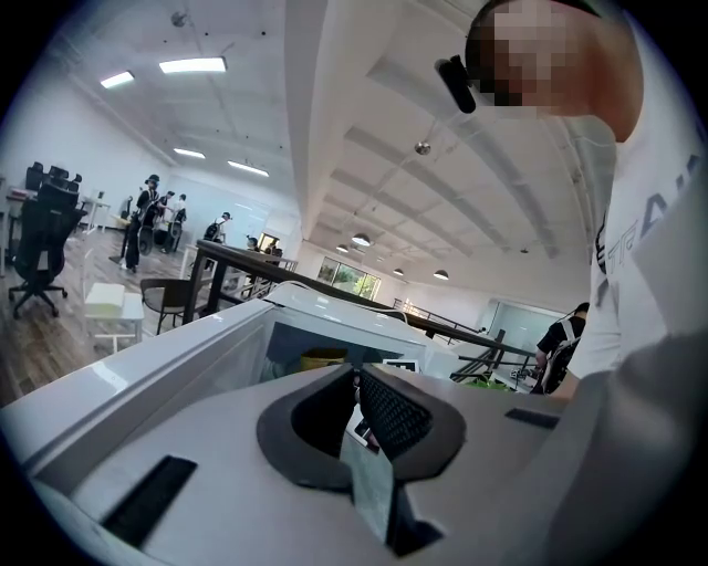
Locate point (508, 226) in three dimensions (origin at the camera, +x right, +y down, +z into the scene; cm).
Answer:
(370.7, -135.1, 315.8)

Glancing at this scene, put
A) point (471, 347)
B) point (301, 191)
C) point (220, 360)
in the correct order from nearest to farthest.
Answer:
point (220, 360)
point (301, 191)
point (471, 347)

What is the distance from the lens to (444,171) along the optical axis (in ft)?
8.92

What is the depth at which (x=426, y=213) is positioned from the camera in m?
4.46

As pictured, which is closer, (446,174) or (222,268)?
(222,268)

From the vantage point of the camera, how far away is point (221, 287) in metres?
0.75

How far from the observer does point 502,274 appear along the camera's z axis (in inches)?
166.38

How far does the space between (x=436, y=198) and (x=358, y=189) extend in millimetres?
2026

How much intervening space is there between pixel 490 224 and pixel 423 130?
3.03 meters

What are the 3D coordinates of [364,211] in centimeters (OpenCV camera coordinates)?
(21.8, -233.6, 535.9)

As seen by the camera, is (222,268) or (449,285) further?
(449,285)

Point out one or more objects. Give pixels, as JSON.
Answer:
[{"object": "yellow lid", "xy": [322, 359]}]

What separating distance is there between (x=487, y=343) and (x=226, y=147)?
706.1cm

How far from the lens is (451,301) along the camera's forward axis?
5605 millimetres

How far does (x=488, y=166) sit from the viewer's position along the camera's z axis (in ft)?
6.19

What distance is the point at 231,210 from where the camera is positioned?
4126 mm

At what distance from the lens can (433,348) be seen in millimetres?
346

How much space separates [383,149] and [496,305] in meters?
6.17
